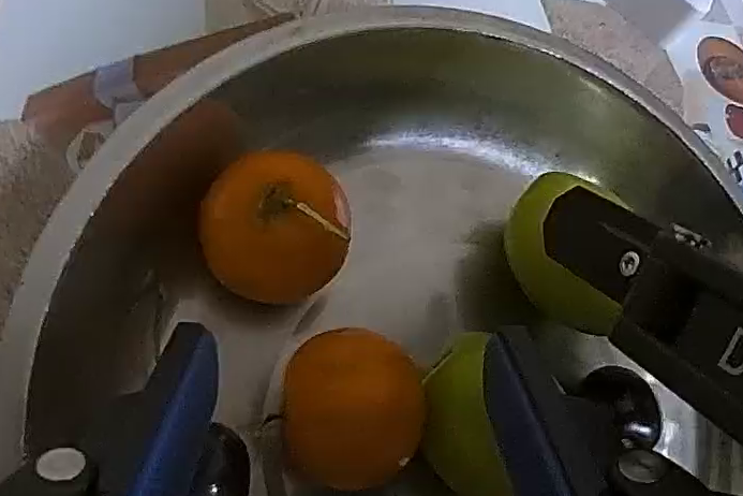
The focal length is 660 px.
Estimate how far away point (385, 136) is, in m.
0.196
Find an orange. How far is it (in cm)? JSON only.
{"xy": [353, 390], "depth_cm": 13.6}
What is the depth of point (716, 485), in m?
0.176
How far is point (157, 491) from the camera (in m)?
0.077
